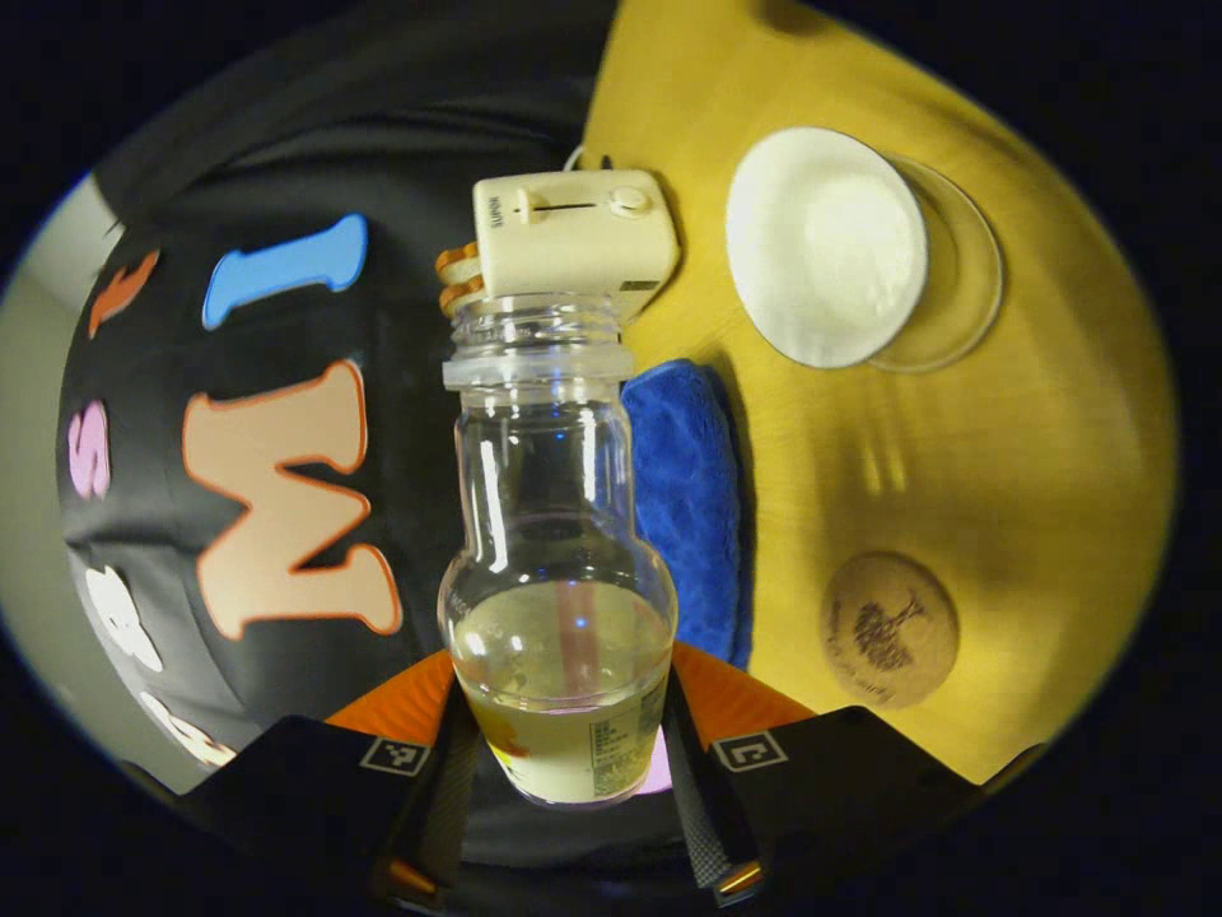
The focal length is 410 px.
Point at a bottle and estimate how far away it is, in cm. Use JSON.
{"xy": [555, 587], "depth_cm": 8.6}
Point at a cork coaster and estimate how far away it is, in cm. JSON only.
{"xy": [890, 632], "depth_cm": 11.4}
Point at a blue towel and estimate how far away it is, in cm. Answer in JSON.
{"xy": [686, 469], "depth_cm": 24.5}
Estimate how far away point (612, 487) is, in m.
0.090
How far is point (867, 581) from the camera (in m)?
0.132
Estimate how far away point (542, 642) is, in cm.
8.4
